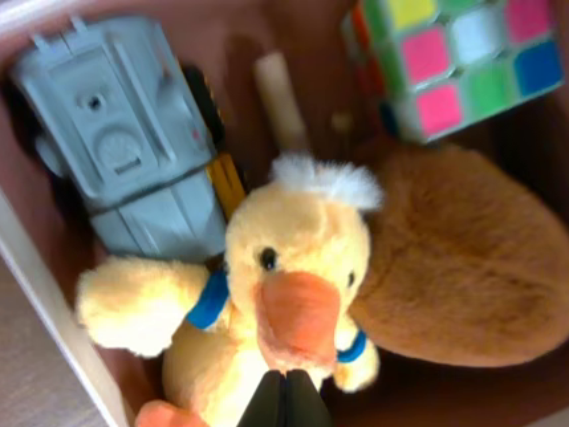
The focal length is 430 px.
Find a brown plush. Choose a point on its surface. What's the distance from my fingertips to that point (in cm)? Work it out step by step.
Where the fingertips would meet: at (286, 392), depth ≈ 9.5 cm
Brown plush: at (470, 300), depth ≈ 14.0 cm
Ahead = object depth - fingertip depth = 14.0 - 9.5 = 4.5 cm
Right of the fingertips ≈ 5.9 cm
Down from the fingertips ≈ -1.4 cm
Distance = √(ahead² + right² + down²) = √(4.5² + 5.9² + (-1.4)²) = 7.6 cm
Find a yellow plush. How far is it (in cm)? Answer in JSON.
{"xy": [296, 256], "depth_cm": 13.4}
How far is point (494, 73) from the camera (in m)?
0.15
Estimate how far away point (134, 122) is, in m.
0.13
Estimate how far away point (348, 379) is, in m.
0.18
